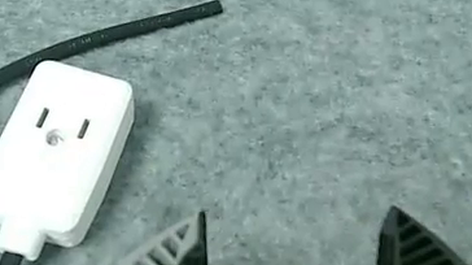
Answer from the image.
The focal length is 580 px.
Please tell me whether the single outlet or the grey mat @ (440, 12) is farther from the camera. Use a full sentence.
Given the single outlet and the grey mat, the farther one from the lens is the grey mat.
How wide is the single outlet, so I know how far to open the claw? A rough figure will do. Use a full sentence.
The width across the single outlet works out to 3 cm.
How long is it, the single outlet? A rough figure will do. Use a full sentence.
At full length, the single outlet measures close to 5 cm.
